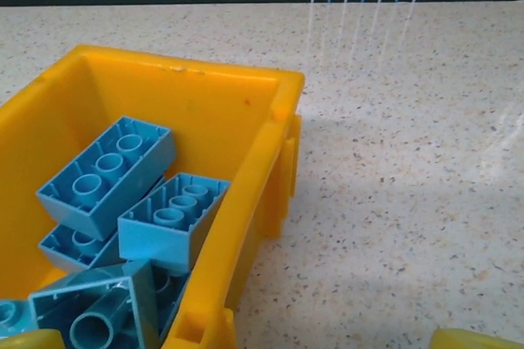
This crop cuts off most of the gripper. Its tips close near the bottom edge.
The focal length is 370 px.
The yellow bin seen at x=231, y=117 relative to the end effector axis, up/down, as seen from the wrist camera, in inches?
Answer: 1.4 inches up.
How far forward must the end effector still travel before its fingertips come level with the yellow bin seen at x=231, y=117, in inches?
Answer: Approximately 4.4 inches.
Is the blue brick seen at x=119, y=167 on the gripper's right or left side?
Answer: Left.
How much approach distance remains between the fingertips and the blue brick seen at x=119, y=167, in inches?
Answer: Approximately 3.7 inches.
